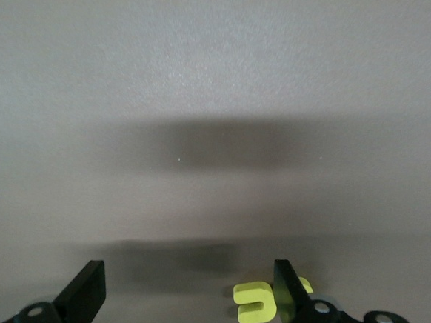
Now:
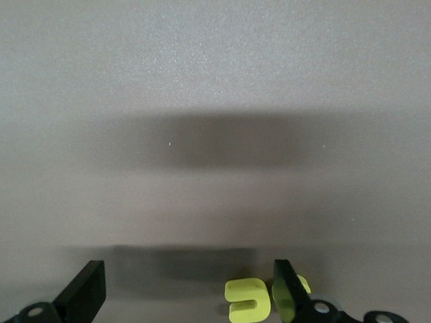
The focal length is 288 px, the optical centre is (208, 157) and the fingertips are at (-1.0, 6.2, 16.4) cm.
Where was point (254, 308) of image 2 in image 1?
[261, 309]
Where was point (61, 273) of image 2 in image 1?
[68, 270]
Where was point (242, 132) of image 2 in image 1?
[243, 137]
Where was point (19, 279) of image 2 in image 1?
[26, 277]
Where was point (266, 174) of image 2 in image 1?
[265, 174]
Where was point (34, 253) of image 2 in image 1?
[40, 252]
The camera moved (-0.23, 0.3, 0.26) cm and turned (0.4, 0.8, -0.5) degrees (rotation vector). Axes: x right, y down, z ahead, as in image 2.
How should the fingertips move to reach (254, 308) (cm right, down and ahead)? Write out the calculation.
Same point in image 1: (261, 309)
Lens distortion: small
With the camera's turn undone = (261, 309) rotated by (-0.4, -0.8, 0.5) degrees = (256, 312)
Shift in y = 312 − 308 = 4 px, too small to triangulate
Depth by eye ≈ 15.8 cm
Right of the camera = (x − centre x) × depth / focal length = (254 − 208) × 15.8 / 288 = 2.5 cm
Down from the camera = (y − centre y) × depth / focal length = (308 − 157) × 15.8 / 288 = 8.3 cm
Offset = (right, down, depth) − fingertips = (2.5, 8.3, 15.8) − (-1.0, 6.2, 16.4) = (3.5, 2.1, -0.6) cm
Would the fingertips close on that exact spot? no
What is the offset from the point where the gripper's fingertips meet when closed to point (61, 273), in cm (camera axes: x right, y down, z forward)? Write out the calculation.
Same point in image 1: (68, 270)
Lens distortion: small
With the camera's turn undone = (68, 270) rotated by (-0.4, -0.8, 0.5) degrees = (62, 272)
Shift in x = 62 − 61 = 1 px, too small to triangulate
Depth by eye ≈ 17.0 cm
Right of the camera ≈ -8.7 cm
Down from the camera ≈ 7.0 cm
Offset = (right, down, depth) − fingertips = (-8.7, 7.0, 17.0) − (-1.0, 6.2, 16.4) = (-7.7, 0.8, 0.6) cm
Would the fingertips close on that exact spot? no
